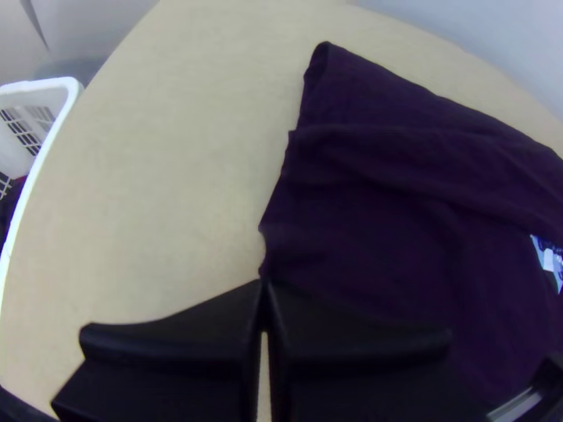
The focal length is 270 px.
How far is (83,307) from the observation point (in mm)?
152

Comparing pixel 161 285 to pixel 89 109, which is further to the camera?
pixel 89 109

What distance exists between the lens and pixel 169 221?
0.590ft

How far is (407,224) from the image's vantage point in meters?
0.18

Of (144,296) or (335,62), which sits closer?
(144,296)

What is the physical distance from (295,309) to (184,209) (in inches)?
5.49

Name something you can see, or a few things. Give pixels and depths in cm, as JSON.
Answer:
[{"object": "t-shirt", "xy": [377, 219], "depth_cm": 18.3}]

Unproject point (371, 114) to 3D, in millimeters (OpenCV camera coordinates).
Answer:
(74, -78, 200)

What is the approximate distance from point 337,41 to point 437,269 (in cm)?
25.9

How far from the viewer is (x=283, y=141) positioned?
0.21 metres

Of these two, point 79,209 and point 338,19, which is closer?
point 79,209

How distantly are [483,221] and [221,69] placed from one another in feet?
0.92

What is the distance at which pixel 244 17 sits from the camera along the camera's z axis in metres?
0.27

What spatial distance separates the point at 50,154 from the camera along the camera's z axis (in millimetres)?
190

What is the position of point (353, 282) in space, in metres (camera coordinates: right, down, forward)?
(0.048, 0.046, 0.167)

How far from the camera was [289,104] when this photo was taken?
0.22 m

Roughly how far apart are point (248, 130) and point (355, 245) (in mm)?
121

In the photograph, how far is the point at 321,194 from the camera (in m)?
0.19
